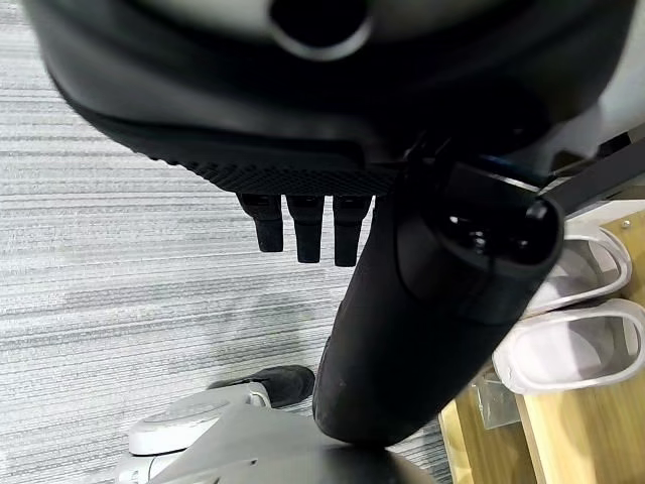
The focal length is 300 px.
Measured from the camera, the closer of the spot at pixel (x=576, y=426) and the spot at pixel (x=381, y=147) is the spot at pixel (x=381, y=147).
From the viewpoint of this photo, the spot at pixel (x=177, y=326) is 512 millimetres away.
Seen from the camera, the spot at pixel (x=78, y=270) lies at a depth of 496 millimetres.
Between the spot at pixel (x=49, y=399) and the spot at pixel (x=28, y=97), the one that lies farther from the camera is the spot at pixel (x=28, y=97).
